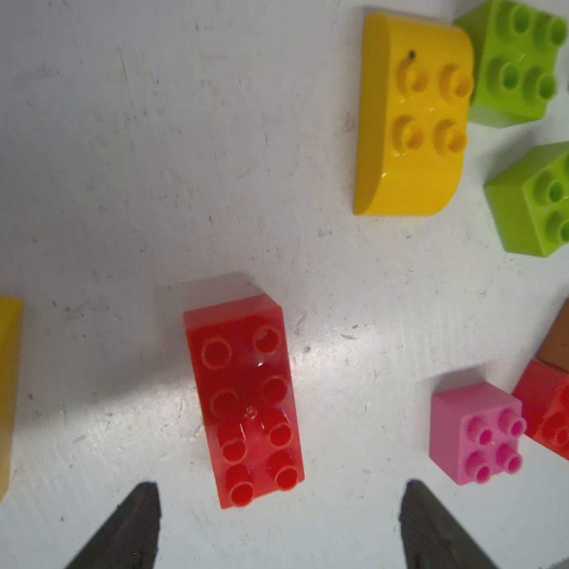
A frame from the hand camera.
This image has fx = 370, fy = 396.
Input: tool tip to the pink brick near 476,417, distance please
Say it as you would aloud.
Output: Eleven centimetres
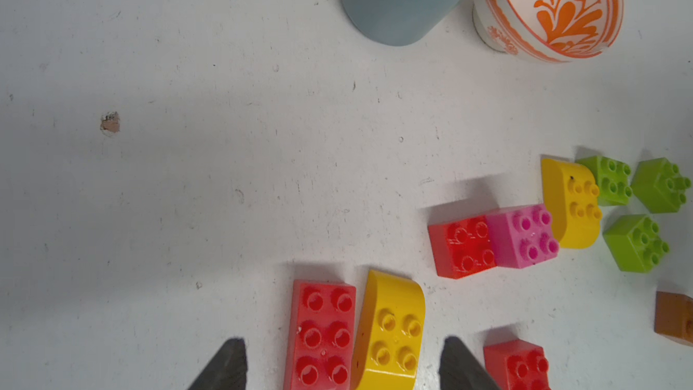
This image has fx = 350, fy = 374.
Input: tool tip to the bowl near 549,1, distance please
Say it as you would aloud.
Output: Thirty-one centimetres
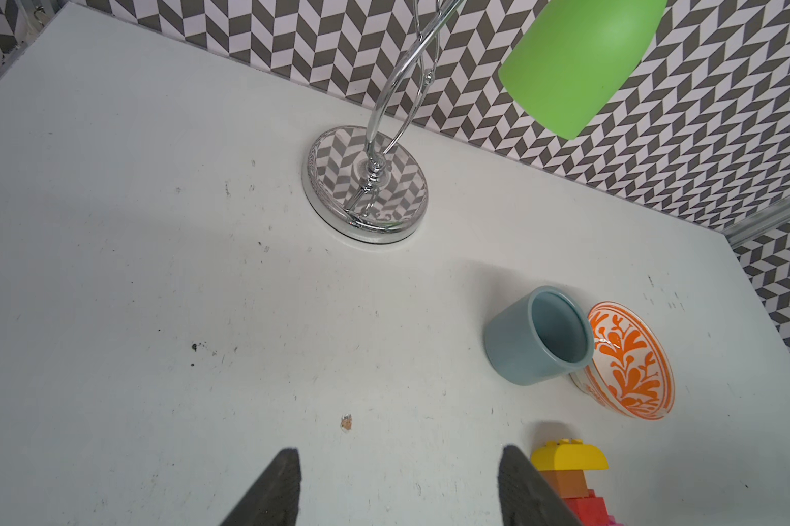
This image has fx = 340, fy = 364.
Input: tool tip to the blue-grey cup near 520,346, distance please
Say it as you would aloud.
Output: Twenty-five centimetres
